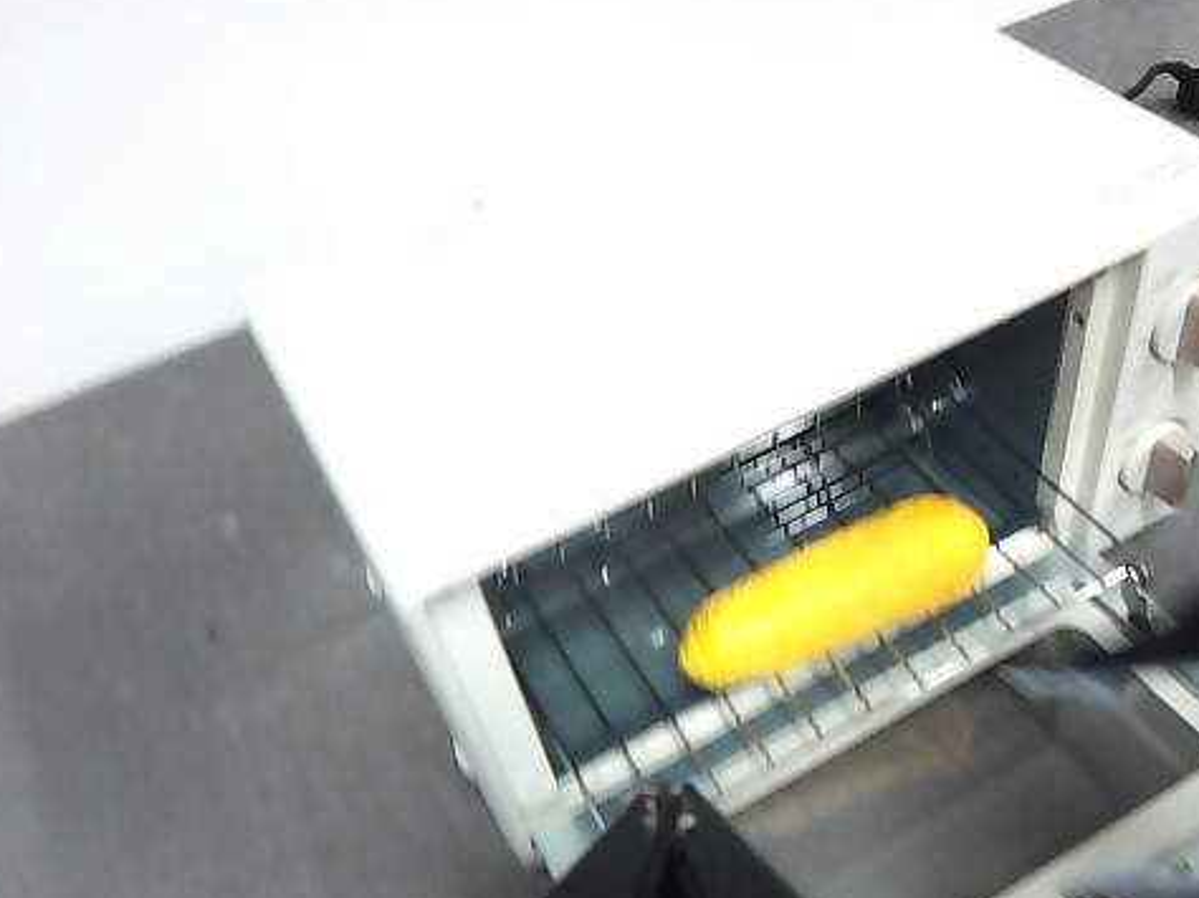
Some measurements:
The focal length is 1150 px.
Query: Width across the corn at column 833, row 593, please.
Result: 4.4 cm
Query: Work out how long the corn at column 833, row 593 is.
Result: 13.8 cm
Query: Using depth, how far is the corn at column 833, row 593 from the oven at column 603, row 287?
Result: 14.7 cm
